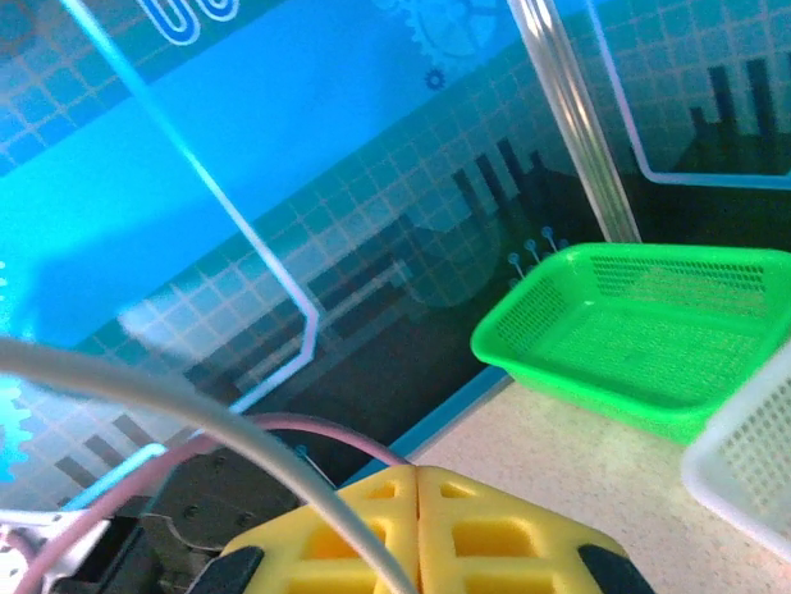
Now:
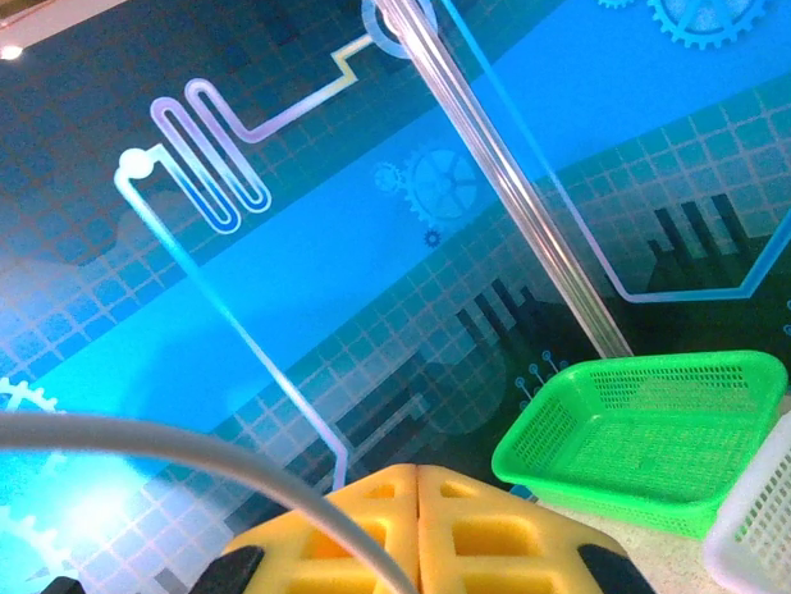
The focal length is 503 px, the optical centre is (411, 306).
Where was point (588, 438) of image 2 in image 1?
[576, 324]
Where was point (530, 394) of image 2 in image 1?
[522, 272]
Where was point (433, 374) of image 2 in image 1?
[419, 240]
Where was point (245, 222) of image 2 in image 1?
[204, 31]
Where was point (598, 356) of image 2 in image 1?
[603, 239]
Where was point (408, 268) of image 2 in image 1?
[403, 113]
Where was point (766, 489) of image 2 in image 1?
[764, 405]
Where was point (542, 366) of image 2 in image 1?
[540, 243]
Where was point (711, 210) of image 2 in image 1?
[782, 72]
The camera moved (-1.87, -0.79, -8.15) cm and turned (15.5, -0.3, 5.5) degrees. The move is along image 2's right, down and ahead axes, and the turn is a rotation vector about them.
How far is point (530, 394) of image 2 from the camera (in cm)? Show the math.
Same point in image 1: (522, 272)
Lens distortion: small
Without the rotation = (522, 272) rotated by (-15.5, 0.3, -5.5) degrees = (529, 398)
Shift in y = 398 - 394 = 4 px, too small to triangulate
Depth by eye ≈ 89.2 cm
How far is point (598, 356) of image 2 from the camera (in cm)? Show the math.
Same point in image 1: (603, 239)
Lens distortion: small
Without the rotation = (603, 239) rotated by (-15.5, 0.3, -5.5) degrees = (604, 357)
Shift in x = 604 - 598 = 6 px, too small to triangulate
Depth by eye ≈ 95.1 cm
